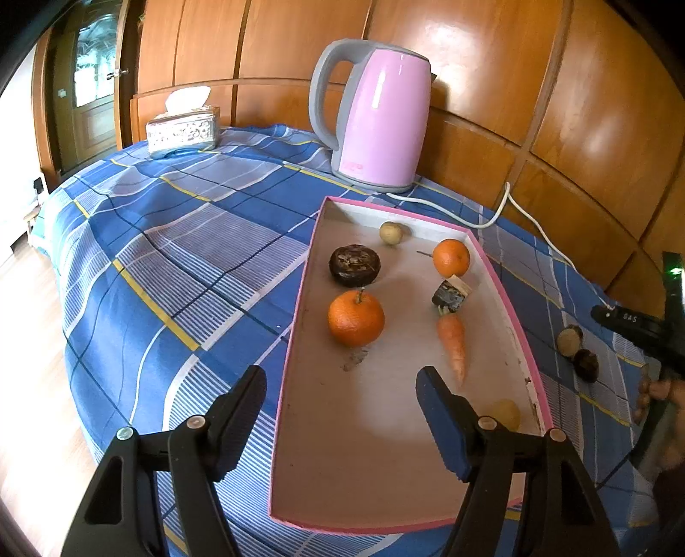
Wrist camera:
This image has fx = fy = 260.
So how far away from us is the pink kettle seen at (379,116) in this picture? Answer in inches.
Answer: 12.1 in
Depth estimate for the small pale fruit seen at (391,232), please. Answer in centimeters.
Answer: 27.4 cm
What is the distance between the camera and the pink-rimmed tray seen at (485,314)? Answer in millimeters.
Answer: 236 mm
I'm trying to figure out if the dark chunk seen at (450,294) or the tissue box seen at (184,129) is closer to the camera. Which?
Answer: the dark chunk
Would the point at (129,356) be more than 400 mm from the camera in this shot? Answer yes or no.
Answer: no
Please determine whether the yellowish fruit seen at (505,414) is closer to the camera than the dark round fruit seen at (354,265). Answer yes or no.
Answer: yes
